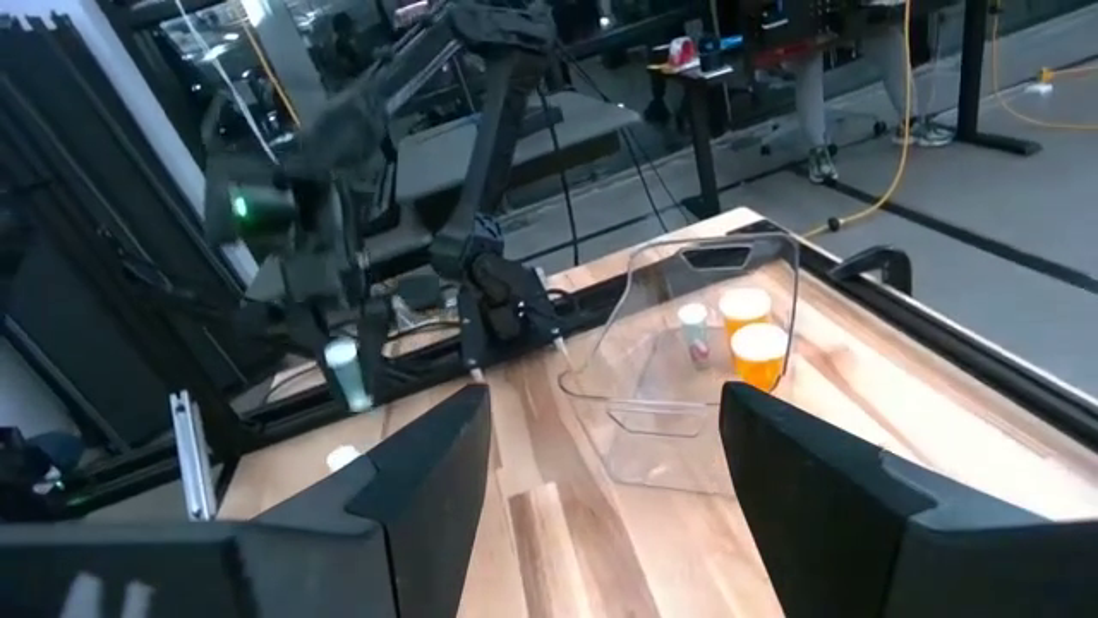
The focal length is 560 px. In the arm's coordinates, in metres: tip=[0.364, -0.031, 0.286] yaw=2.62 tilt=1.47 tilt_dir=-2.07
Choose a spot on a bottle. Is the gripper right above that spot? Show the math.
Bottle: at (349, 373)
Where the gripper would land: below the picture
Gap right in the picture ≈ -0.241 m
Gap up in the picture ≈ 0.315 m
Picture right, in the arm's axes = (cos(yaw), sin(yaw)) = (cos(2.62), sin(2.62)) = (-0.867, 0.498)
Picture up, in the arm's axes = (-sin(yaw), cos(yaw)) = (-0.498, -0.867)
Move = gap right * picture right + gap up * picture up = -0.241 * (-0.867, 0.498) + 0.315 * (-0.498, -0.867) = (0.052, -0.393) m
Goal = tip + move = (0.364, -0.031) + (0.052, -0.393) = (0.416, -0.424) m
Distance to move = sqrt(0.052^2 + (-0.393)^2) = 0.396 m
Lined up (within 0.02 m)? 0.396 >= 0.02, so no
